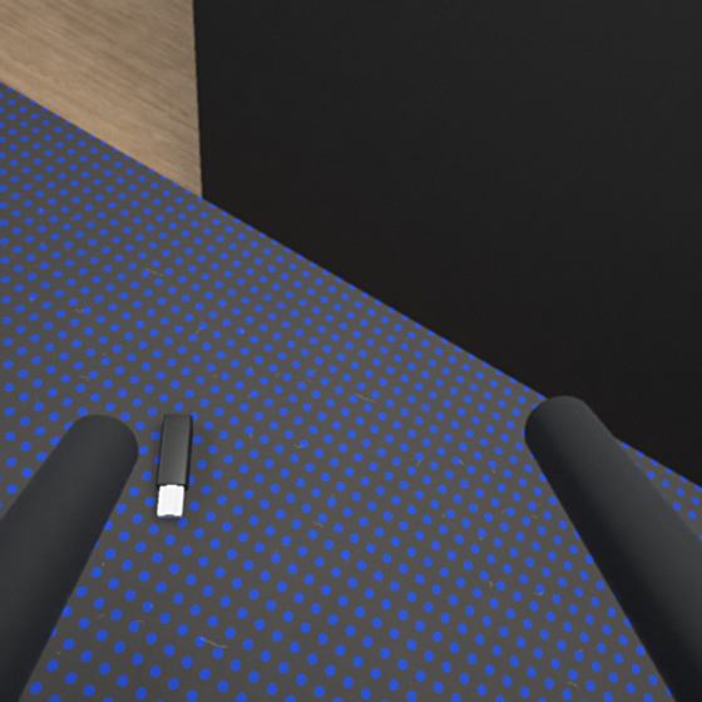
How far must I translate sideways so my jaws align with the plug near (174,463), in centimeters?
8.3 cm left
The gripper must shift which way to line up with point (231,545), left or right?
left
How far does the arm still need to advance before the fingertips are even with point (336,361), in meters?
0.268 m
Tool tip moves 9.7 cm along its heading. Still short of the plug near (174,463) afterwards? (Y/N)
Y
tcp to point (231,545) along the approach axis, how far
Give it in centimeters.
17.2 cm
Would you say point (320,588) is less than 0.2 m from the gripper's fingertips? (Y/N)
N
